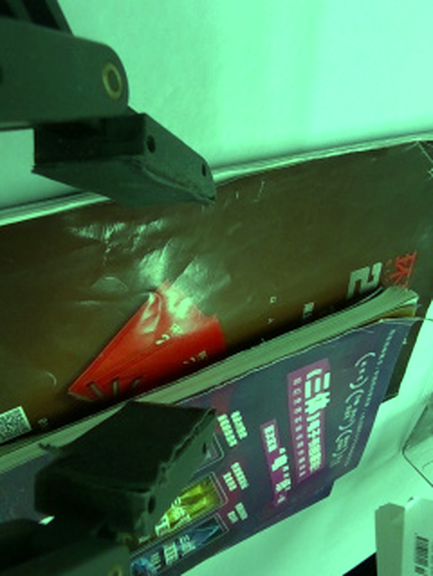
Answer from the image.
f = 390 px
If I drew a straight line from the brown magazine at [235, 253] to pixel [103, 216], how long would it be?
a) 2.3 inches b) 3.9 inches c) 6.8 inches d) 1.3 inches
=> a) 2.3 inches
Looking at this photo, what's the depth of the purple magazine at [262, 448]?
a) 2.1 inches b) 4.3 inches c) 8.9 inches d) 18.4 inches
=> c) 8.9 inches
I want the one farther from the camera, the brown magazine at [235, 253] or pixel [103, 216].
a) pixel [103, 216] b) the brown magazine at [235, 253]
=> b) the brown magazine at [235, 253]
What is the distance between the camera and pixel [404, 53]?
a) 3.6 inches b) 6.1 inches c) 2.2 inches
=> b) 6.1 inches
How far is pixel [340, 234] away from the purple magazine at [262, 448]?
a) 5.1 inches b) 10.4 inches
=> a) 5.1 inches
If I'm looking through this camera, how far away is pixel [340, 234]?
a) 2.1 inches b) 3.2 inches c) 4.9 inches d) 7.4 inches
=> d) 7.4 inches
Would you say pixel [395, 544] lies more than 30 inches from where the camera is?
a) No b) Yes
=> a) No
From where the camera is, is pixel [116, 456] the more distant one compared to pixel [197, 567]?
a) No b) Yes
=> a) No
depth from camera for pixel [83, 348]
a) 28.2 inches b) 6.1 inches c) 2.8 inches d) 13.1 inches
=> b) 6.1 inches
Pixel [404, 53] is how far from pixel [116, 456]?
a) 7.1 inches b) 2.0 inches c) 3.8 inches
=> a) 7.1 inches
